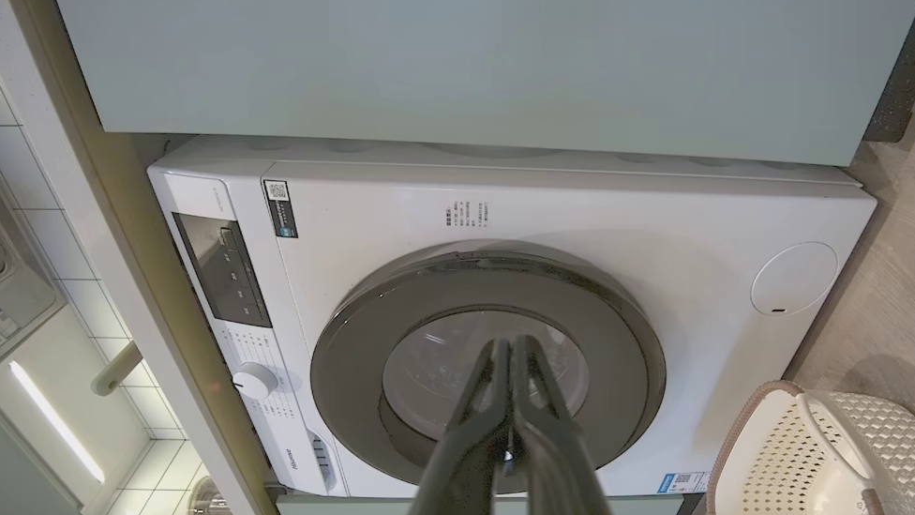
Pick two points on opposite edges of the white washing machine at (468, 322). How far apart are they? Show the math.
True span: about 84.0 cm
Edges: (206, 313), (805, 334)
Span in pixels = sqrt((805 - 206)^2 + (334 - 313)^2) = 599 px
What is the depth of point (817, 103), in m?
0.470
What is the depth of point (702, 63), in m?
0.443
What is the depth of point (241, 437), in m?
0.762
